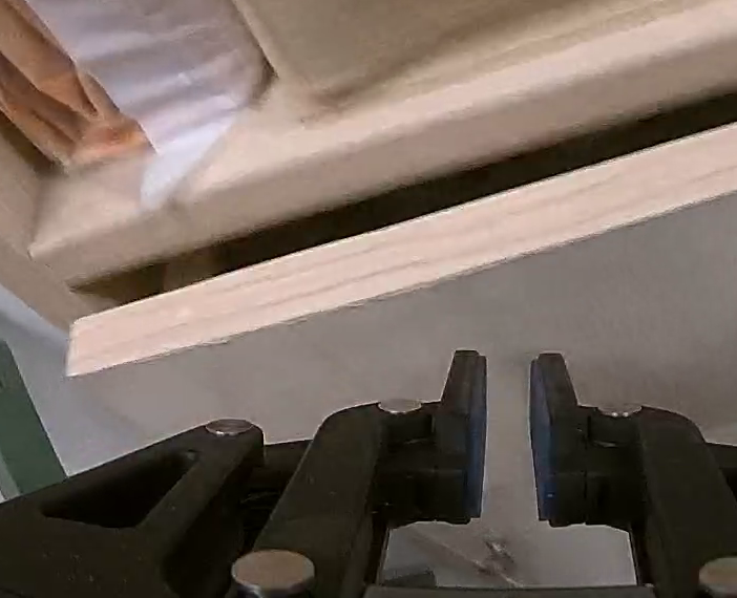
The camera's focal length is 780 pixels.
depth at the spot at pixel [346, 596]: 6.7 cm
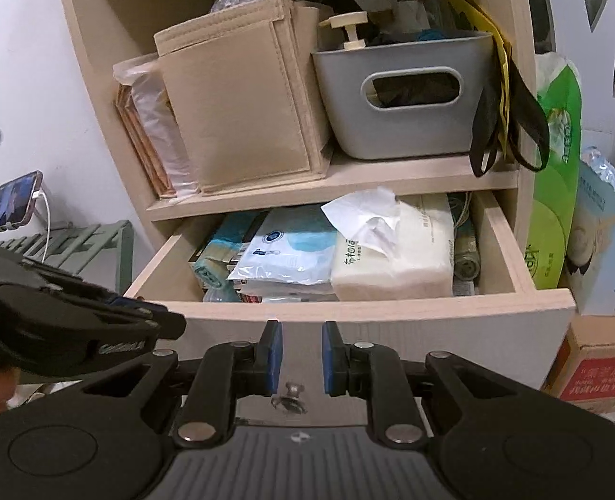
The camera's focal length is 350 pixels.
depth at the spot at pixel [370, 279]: 27.5 cm
